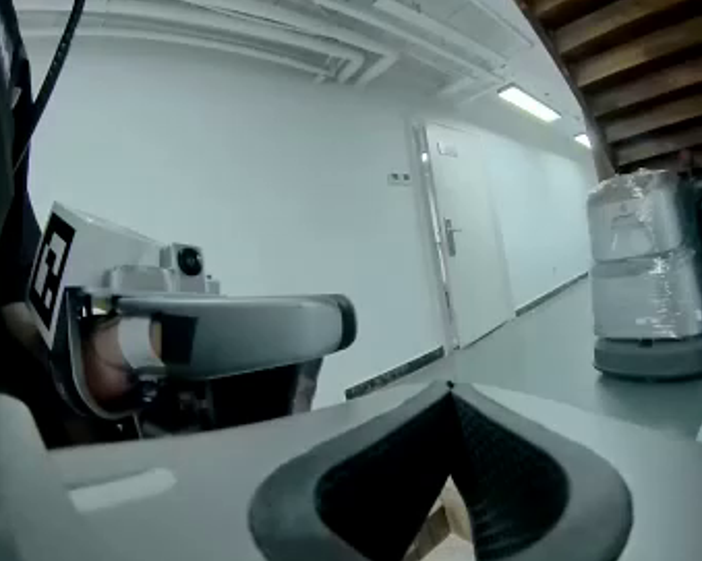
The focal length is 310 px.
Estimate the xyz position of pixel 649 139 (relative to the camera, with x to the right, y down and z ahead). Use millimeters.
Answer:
(2114, -996, 1436)

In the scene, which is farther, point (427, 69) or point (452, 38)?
point (427, 69)

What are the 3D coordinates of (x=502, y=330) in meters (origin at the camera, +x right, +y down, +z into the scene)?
(1.397, 0.513, 2.747)

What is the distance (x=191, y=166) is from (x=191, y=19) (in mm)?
820

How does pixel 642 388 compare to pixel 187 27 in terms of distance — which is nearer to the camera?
pixel 642 388

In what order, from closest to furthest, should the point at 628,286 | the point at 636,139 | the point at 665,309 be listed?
the point at 665,309, the point at 628,286, the point at 636,139

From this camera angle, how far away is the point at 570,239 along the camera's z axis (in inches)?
149.38

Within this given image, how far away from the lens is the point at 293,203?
1.99m

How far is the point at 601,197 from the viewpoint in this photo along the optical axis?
1.18 m

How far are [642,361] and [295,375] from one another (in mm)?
1723

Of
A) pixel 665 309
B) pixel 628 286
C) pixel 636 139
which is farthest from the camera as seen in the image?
pixel 636 139

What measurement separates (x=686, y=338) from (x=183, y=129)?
286.5 cm

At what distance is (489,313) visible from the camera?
2.76 meters

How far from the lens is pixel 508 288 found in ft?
9.68

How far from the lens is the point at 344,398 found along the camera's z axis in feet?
6.77

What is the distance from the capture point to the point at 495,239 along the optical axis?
289.0 centimetres

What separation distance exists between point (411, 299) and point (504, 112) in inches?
106.82

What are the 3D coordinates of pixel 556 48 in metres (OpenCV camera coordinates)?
(1.089, -1.326, 1.212)

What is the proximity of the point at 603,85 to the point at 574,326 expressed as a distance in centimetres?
193.7

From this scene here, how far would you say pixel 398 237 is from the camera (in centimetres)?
235.9

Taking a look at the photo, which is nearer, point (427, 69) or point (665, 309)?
point (665, 309)

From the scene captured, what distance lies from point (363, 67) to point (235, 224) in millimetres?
1428

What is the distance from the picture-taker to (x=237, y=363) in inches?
4.89
